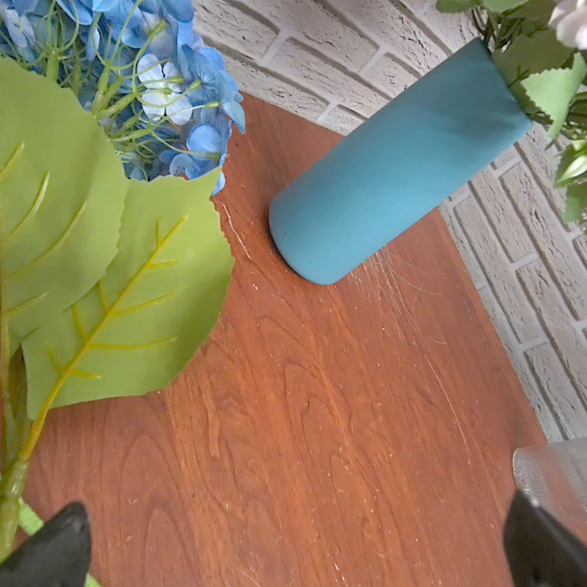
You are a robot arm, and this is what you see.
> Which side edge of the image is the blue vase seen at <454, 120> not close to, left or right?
left
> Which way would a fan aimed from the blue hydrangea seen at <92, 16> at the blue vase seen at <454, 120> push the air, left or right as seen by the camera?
right
